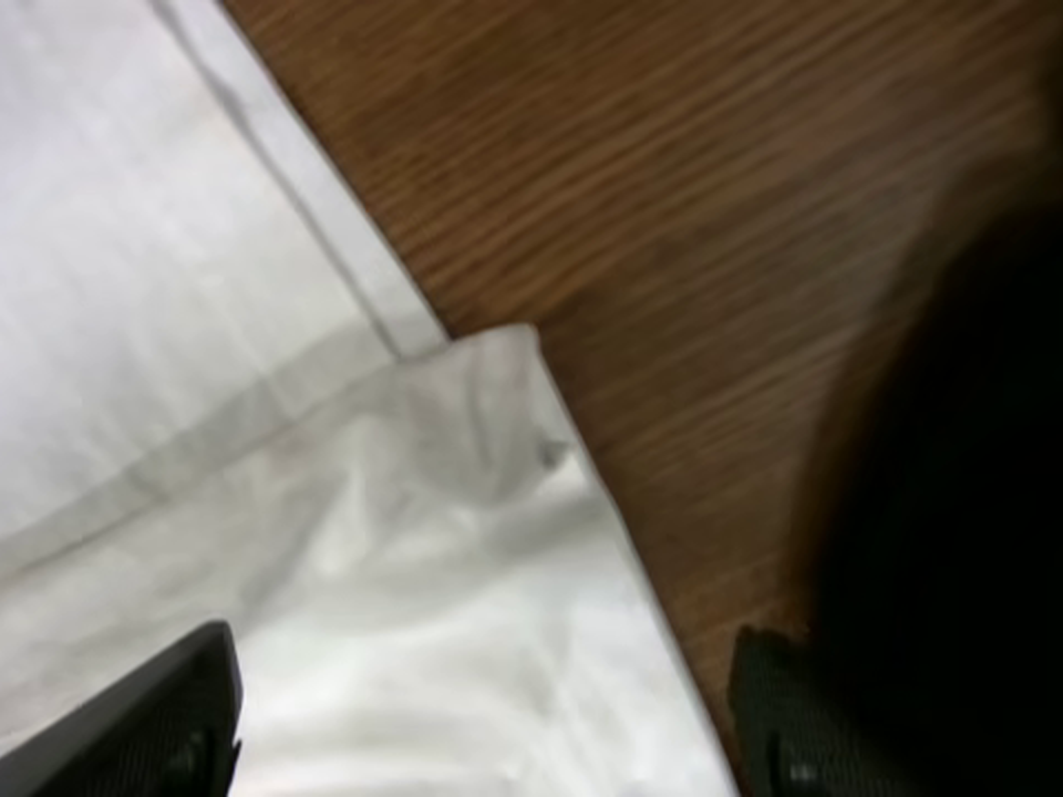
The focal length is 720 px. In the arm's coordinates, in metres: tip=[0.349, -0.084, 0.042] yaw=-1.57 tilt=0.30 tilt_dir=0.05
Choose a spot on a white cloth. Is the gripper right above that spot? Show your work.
White cloth: at (111, 299)
Going straight down, the gripper lands at: (505, 533)
Gap right in the picture ≈ -0.079 m
Gap up in the picture ≈ 0.047 m
Picture right, in the arm's axes = (cos(yaw), sin(yaw)) = (cos(-1.57), sin(-1.57)) = (0.001, -1.000)
Picture up, in the arm's axes = (-sin(yaw), cos(yaw)) = (1.000, 0.001)
Move = gap right · picture right + gap up · picture up = -0.079 · (0.001, -1.000) + 0.047 · (1.000, 0.001) = (0.047, 0.079) m
New position = tip + move = (0.349, -0.084) + (0.047, 0.079) = (0.396, -0.005) m
Distance to move = √(0.047² + 0.079²) = 0.092 m
Lined up (within 0.02 m)? 0.092 ≥ 0.02, so no
